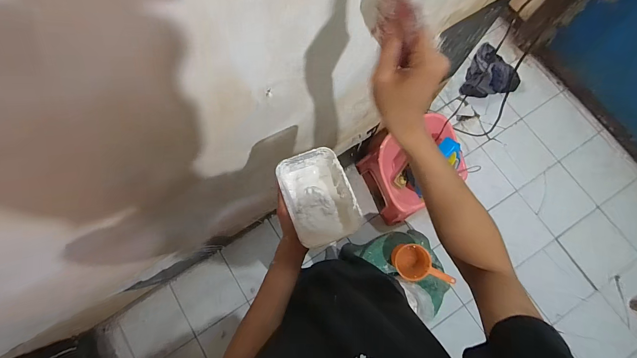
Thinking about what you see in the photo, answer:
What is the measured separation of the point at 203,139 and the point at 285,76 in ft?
0.594

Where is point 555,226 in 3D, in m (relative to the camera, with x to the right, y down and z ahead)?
(1.213, 0.244, 1.482)

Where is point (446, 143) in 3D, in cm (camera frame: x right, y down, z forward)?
(45.3, -12.5, 103.0)

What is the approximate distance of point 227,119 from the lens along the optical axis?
0.499 m

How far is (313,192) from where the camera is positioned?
565 mm

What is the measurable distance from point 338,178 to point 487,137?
134.2 cm

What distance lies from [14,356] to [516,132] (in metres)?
2.344

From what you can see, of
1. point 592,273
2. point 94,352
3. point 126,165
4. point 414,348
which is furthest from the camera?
point 592,273

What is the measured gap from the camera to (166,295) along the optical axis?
140.6cm

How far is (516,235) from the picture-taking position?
1.571 meters

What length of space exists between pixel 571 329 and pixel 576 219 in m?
0.565

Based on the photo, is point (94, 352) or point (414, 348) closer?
point (414, 348)

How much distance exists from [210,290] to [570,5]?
2.153 m

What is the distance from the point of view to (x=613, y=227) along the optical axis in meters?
1.461

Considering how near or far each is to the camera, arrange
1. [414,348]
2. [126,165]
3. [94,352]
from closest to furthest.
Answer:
1. [414,348]
2. [126,165]
3. [94,352]

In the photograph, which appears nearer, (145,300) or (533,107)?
(145,300)

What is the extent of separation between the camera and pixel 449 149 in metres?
1.033

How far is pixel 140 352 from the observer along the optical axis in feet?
4.436

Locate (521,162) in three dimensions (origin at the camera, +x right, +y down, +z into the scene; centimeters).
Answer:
(106.7, -8.4, 152.1)

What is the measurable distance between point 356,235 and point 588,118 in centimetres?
139.3

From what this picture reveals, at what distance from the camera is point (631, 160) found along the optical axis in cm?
150.5

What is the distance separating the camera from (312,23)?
41.7cm
